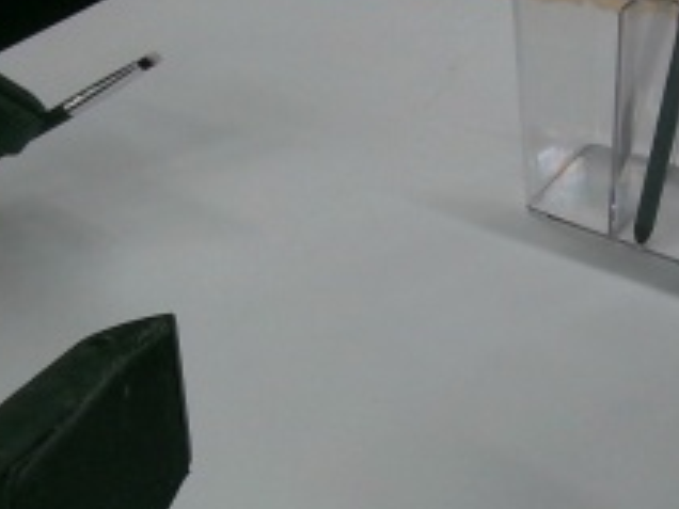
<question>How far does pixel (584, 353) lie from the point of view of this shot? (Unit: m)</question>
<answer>It's 0.232 m away.</answer>
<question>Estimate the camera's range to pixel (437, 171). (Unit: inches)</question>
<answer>13.1 in from the camera.</answer>
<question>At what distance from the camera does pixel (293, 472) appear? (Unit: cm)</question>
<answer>Roughly 22.6 cm.</answer>
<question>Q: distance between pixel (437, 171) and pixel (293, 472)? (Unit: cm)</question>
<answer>Roughly 16.5 cm.</answer>
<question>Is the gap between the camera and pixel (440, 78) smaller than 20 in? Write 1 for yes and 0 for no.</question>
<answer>1</answer>
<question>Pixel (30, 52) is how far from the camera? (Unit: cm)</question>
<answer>The depth is 56.5 cm.</answer>
